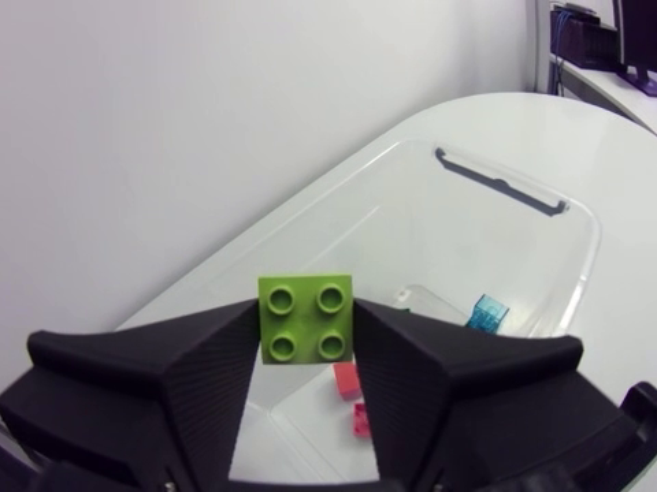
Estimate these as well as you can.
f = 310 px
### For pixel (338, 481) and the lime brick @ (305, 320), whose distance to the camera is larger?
Pixel (338, 481)

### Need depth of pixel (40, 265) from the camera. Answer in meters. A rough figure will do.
Roughly 0.28 meters

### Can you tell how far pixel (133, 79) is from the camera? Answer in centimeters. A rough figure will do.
Roughly 28 centimeters

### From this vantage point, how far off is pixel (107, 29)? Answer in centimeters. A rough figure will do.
Roughly 22 centimeters

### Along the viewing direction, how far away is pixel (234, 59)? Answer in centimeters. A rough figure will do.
Roughly 36 centimeters

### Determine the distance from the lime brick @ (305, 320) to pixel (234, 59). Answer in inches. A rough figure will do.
Roughly 16 inches

